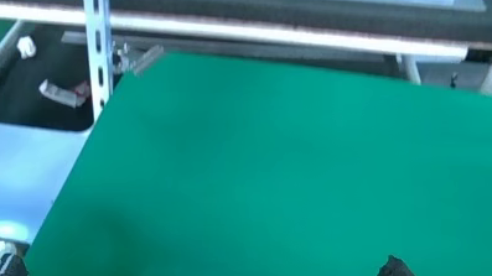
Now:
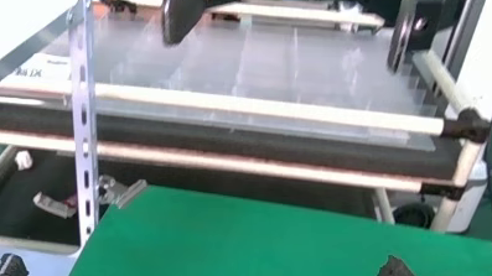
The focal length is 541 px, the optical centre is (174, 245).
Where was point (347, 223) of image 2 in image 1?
[389, 88]
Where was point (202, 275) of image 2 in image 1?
[230, 141]
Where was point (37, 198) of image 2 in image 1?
[43, 87]
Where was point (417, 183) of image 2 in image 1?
[462, 49]
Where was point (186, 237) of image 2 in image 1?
[211, 102]
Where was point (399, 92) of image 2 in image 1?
out of view
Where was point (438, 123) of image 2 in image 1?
out of view
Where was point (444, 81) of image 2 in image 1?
out of view
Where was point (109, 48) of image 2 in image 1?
out of view
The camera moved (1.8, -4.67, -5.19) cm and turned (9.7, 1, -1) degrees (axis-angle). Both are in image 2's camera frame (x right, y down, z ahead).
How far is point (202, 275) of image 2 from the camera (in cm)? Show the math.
Same point in image 1: (230, 141)
Lens distortion: small
Corrected for the turn = (230, 141) rotated by (-9.7, -1, 1) degrees = (221, 235)
Shift in y = 235 - 275 = -40 px
Pixels from centre = 235 - 245 = -10 px
Depth = (focal length * move down - pixels from centre * move ahead) / shift = (541 * (-4.67) - (-10) * (-5.19)) / (-40) = (-2526.47 - 51.9) / (-40) = -2578.37 / (-40) = 64.5 cm
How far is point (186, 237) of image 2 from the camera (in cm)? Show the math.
Same point in image 1: (211, 102)
Lens distortion: small
Corrected for the turn = (211, 102) rotated by (-9.7, -1, 1) degrees = (202, 197)
Shift in y = 197 - 237 = -40 px
Pixels from centre = 197 - 245 = -48 px
Depth = (focal length * move down - pixels from centre * move ahead) / shift = (541 * (-4.67) - (-48) * (-5.19)) / (-40) = (-2526.47 - 249.12) / (-40) = -2775.59 / (-40) = 69.4 cm
